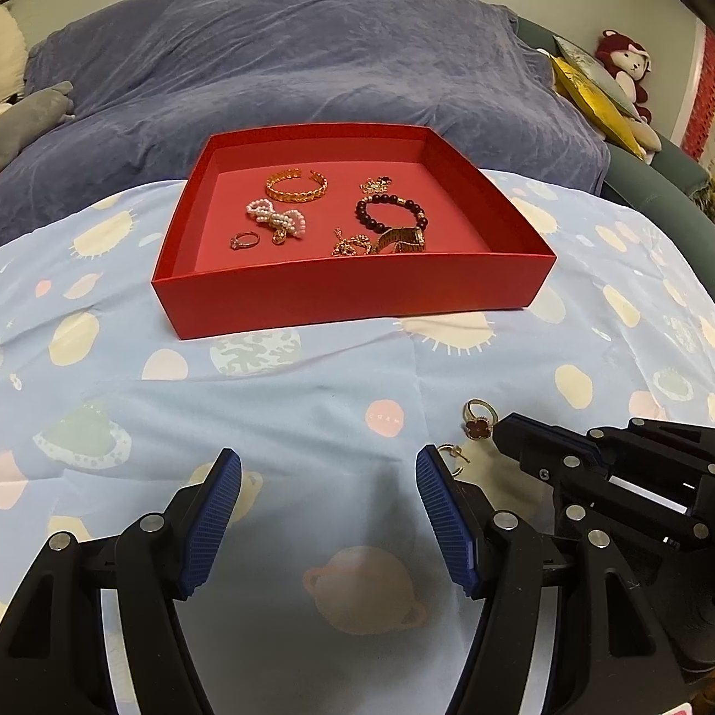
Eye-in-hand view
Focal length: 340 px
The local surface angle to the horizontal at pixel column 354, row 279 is 89°.
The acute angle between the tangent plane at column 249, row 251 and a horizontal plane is 3°.
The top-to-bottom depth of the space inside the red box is 4.6 cm.
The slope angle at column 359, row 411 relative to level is 0°.
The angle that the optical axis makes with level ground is 55°.
